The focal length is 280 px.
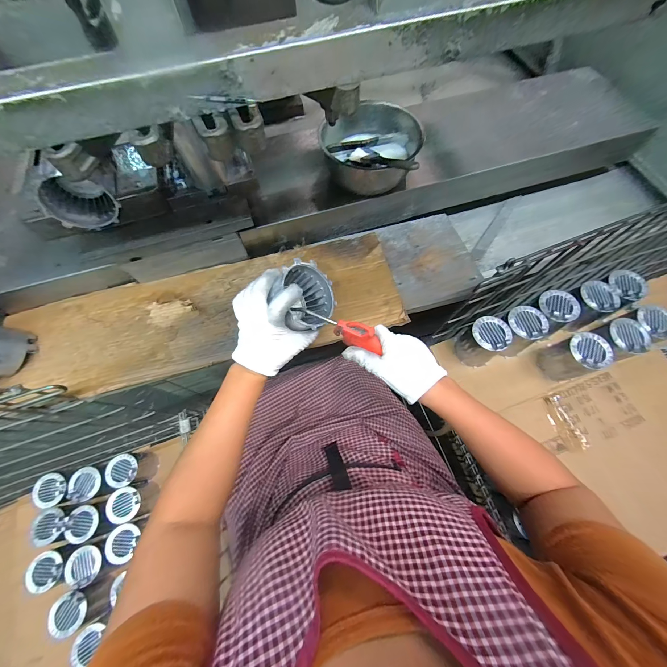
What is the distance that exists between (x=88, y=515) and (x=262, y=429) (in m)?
0.618

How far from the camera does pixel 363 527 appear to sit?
26.6 centimetres

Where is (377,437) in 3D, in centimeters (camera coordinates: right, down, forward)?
(8.3, 19.5, 52.6)

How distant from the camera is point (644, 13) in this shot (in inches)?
12.88

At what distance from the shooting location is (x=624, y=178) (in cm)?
69.9

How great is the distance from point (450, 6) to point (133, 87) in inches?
12.22

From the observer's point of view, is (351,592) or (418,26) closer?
(351,592)

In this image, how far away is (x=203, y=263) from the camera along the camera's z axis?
1.730 feet

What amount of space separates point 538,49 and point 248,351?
117.8cm

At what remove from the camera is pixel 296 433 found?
22.95 inches

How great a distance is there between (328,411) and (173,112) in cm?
53.5

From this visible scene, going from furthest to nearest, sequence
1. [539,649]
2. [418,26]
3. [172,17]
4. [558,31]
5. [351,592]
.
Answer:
[558,31] > [418,26] > [172,17] > [351,592] > [539,649]

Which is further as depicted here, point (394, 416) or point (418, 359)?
point (394, 416)

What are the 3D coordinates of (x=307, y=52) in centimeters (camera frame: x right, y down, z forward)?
(-2.5, -26.4, 26.4)

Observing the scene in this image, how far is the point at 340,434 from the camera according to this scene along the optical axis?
550mm

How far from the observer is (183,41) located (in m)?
0.255

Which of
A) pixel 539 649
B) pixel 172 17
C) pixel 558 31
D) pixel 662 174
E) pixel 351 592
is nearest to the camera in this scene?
pixel 539 649

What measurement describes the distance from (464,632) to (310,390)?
517 millimetres

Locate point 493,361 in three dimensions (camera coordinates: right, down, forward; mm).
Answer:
(412, 74, 728)

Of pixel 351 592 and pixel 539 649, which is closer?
pixel 539 649

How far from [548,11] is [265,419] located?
731 millimetres

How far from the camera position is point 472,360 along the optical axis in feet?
2.403

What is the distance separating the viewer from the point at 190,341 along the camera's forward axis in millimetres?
501
